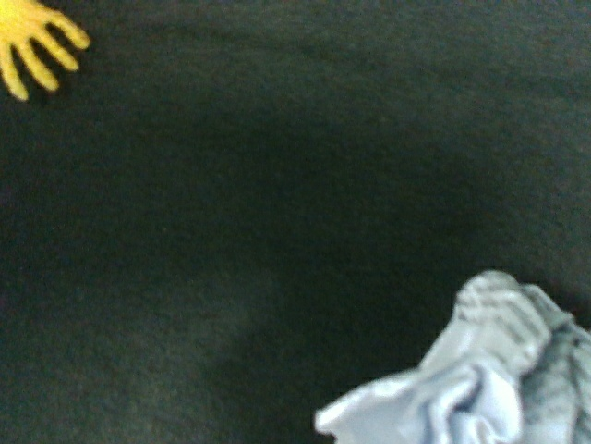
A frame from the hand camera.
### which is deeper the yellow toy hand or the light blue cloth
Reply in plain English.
The yellow toy hand is deeper.

